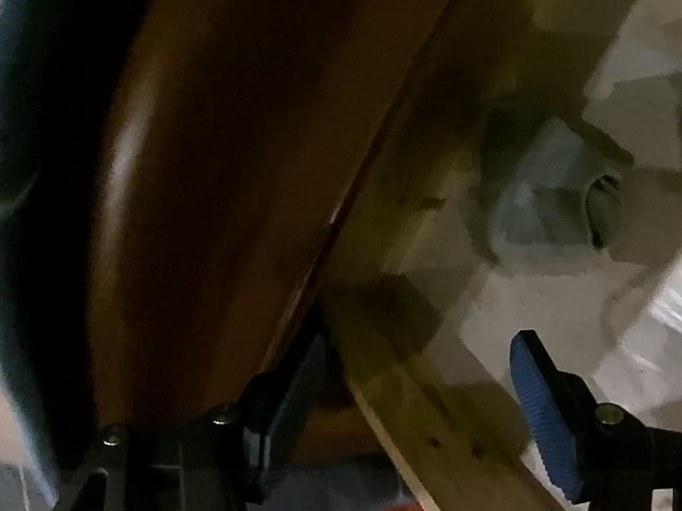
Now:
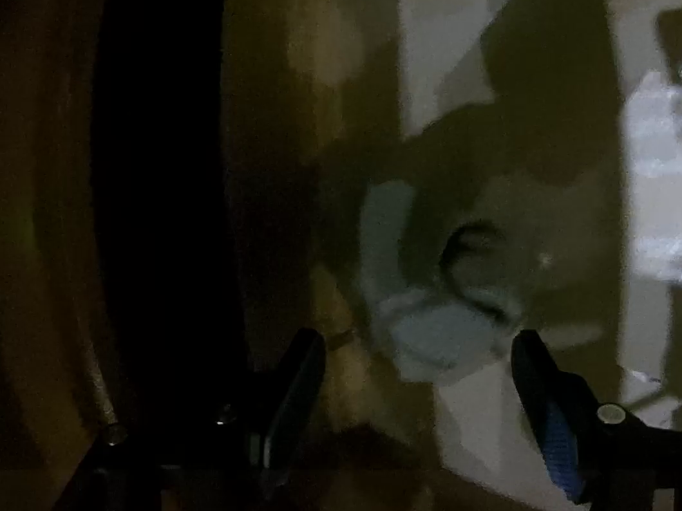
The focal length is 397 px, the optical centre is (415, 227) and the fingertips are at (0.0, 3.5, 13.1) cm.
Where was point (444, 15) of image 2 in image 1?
[647, 46]
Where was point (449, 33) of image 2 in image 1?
[643, 58]
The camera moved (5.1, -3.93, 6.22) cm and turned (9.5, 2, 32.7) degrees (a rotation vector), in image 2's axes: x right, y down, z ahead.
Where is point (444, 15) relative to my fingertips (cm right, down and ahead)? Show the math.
Same point in image 1: (647, 46)
Lens distortion: too large to triangulate
Depth by eye ≈ 14.1 cm
Right of the camera ≈ 1.1 cm
Down from the camera ≈ -8.4 cm
From the fingertips = (right, down, depth) - fingertips = (1.1, -8.4, 14.1) - (0.0, 3.5, 13.1) = (1.1, -11.9, 1.0) cm
If I closed now, would that point be between the fingertips? no
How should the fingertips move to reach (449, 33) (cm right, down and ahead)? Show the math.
Same point in image 1: (643, 58)
Lens distortion: too large to triangulate
Depth by eye ≈ 14.0 cm
Right of the camera ≈ 1.3 cm
Down from the camera ≈ -7.5 cm
From the fingertips = (right, down, depth) - fingertips = (1.3, -7.5, 14.0) - (0.0, 3.5, 13.1) = (1.3, -11.0, 0.9) cm
If I closed now, would that point be between the fingertips? no
